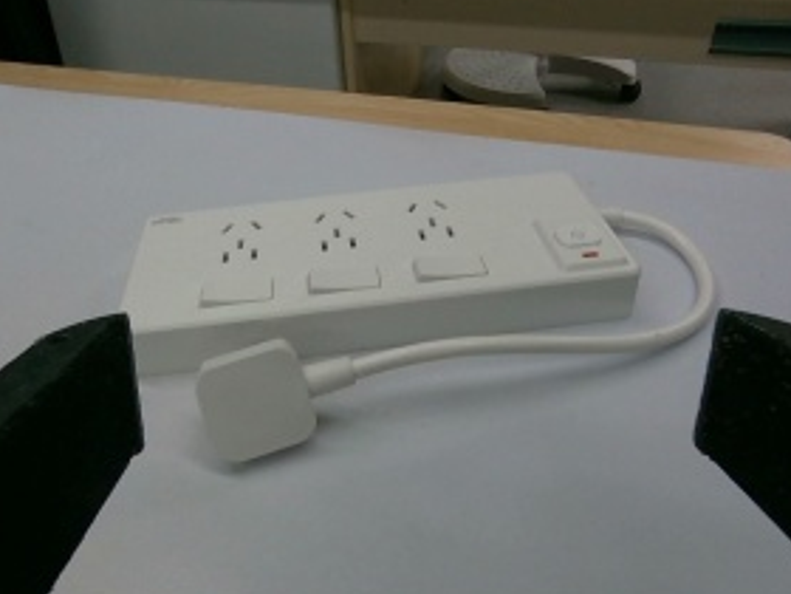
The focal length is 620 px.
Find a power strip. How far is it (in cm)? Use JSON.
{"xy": [340, 272], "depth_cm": 25.5}
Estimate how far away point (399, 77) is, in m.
1.809
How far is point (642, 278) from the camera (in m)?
0.280
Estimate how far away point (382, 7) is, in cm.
141.5
